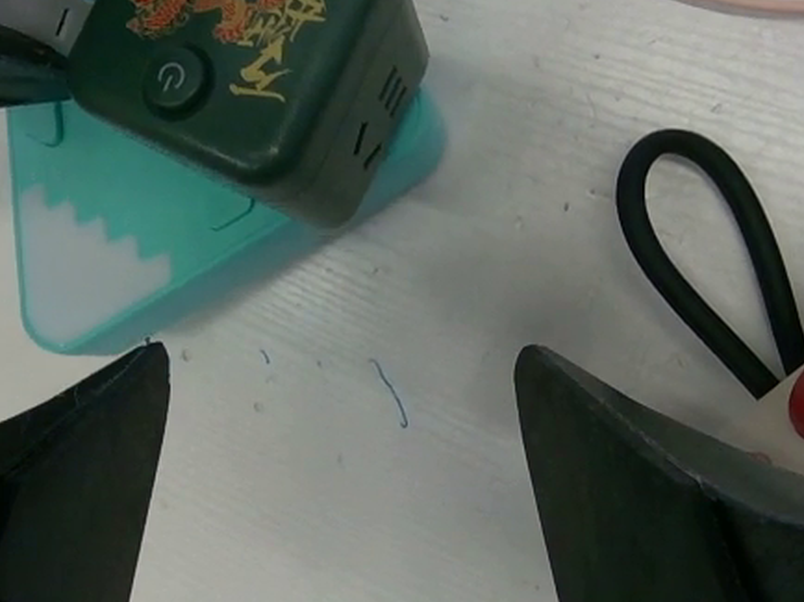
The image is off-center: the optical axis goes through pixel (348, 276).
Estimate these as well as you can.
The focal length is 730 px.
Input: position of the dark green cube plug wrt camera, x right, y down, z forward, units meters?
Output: -0.018, -0.044, 0.139
